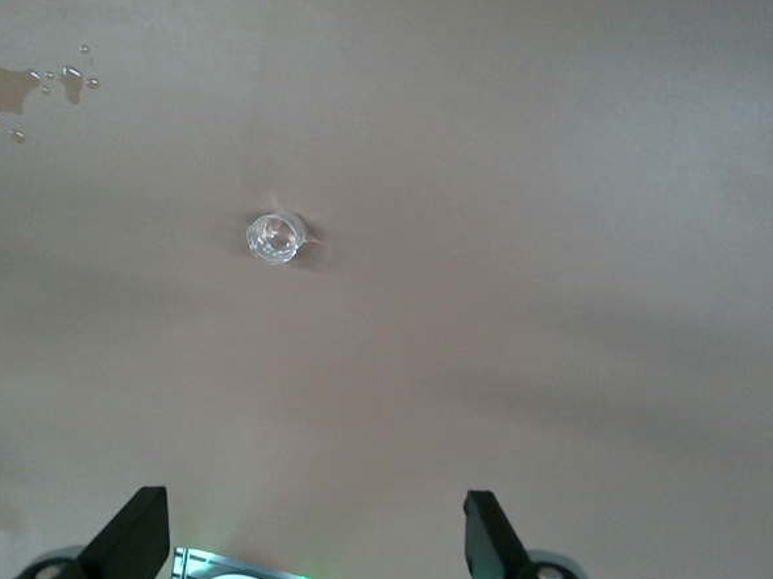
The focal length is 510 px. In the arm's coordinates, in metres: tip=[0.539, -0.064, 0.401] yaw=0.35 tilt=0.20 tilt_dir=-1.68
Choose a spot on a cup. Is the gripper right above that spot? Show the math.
Cup: at (275, 237)
Spot straight below the gripper: (374, 260)
Gap right in the picture ≈ -0.106 m
Gap up in the picture ≈ 0.026 m
Picture right, in the arm's axes = (cos(yaw), sin(yaw)) = (cos(0.35), sin(0.35)) = (0.939, 0.343)
Picture up, in the arm's axes = (-sin(yaw), cos(yaw)) = (-0.343, 0.939)
Move = gap right × picture right + gap up × picture up = -0.106 × (0.939, 0.343) + 0.026 × (-0.343, 0.939) = (-0.108, -0.012) m
Goal = tip + move = (0.539, -0.064) + (-0.108, -0.012) = (0.431, -0.076) m
Distance to move = √((-0.108)² + (-0.012)²) = 0.109 m
Lined up (within 0.02 m)? 0.109 ≥ 0.02, so no
